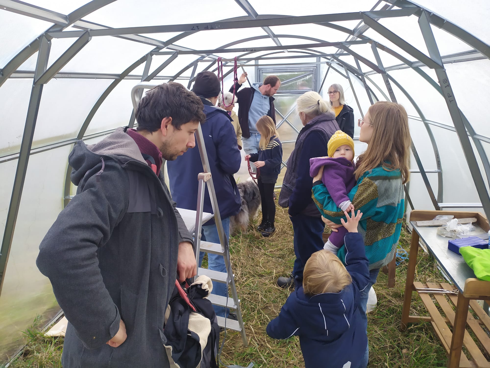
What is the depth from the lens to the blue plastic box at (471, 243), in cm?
244.1
